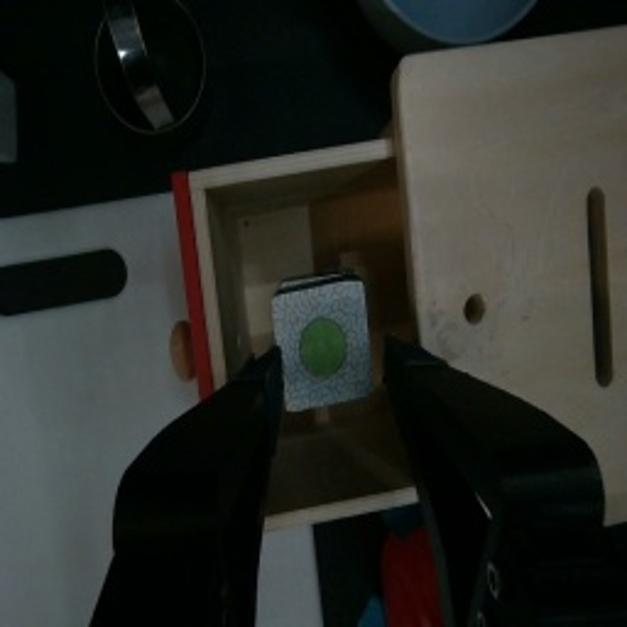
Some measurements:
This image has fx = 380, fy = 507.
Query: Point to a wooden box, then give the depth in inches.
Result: (x=518, y=197), 5.7 inches
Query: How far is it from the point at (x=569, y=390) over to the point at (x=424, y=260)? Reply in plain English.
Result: The distance from the point at (x=569, y=390) to the point at (x=424, y=260) is 2.9 inches.
